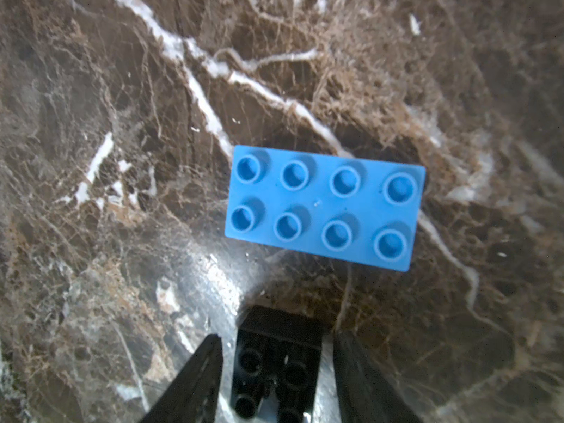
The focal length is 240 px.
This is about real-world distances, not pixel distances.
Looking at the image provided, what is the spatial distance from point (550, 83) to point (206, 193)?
0.13m

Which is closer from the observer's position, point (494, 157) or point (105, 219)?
point (494, 157)

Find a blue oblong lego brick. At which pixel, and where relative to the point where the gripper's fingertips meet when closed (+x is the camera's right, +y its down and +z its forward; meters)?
[324,208], offset (0.015, -0.051, -0.015)

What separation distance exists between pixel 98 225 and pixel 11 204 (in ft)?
0.20

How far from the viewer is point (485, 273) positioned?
0.293ft

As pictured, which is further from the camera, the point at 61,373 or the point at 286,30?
the point at 61,373

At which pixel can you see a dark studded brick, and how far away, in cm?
[279,359], 8.7 cm

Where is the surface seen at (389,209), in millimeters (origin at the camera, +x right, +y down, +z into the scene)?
(34, -1, 76)

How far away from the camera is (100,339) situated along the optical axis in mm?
126

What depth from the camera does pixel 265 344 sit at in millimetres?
87

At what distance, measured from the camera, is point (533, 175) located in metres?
0.09

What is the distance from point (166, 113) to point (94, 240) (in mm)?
73

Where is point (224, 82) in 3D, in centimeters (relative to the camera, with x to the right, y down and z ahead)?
(-2.6, -5.3, 10.4)

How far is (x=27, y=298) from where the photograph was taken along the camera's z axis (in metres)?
0.14

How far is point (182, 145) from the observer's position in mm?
110

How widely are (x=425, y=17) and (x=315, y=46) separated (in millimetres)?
41

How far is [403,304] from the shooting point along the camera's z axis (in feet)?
0.31

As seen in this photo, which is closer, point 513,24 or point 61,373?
point 513,24

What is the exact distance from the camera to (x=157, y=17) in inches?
4.28
